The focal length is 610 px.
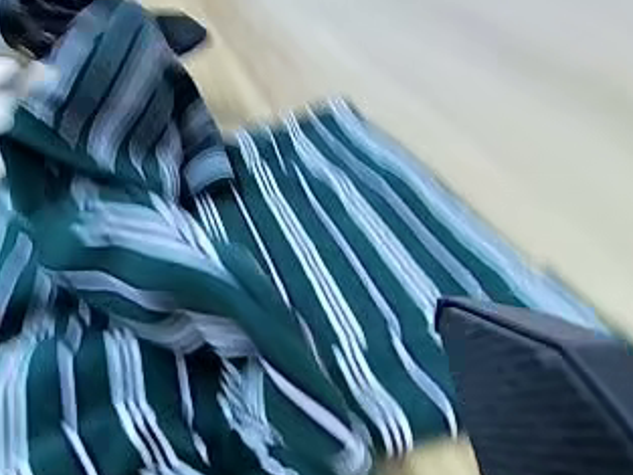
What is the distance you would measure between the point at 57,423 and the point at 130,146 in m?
0.15

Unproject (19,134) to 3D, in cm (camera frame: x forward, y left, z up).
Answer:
(26.4, 13.4, 4.7)

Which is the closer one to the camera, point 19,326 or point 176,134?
point 19,326

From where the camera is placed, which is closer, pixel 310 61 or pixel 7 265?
pixel 7 265

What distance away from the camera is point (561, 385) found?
7.1 centimetres

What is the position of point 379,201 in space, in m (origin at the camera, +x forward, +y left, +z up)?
(0.301, -0.029, 0.017)

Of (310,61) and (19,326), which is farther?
(310,61)

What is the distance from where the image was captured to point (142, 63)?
29.5 centimetres

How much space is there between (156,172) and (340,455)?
179 mm

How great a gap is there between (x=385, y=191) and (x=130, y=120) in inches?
5.12

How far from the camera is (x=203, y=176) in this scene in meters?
0.32

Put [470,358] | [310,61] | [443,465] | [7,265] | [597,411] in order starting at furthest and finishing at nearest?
[310,61] > [7,265] > [443,465] > [470,358] > [597,411]

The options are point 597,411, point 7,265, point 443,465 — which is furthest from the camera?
point 7,265

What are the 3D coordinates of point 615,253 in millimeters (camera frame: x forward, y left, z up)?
(263, -118, -7)

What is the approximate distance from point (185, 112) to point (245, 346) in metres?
0.17

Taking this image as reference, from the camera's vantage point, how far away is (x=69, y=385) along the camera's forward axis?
193mm

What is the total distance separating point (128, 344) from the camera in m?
0.20

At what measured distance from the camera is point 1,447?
177 millimetres

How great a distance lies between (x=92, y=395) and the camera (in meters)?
0.19

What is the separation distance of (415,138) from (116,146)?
16.6 centimetres

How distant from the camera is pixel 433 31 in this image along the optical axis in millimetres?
507

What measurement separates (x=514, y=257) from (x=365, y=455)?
0.382ft

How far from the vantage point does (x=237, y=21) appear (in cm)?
58.0
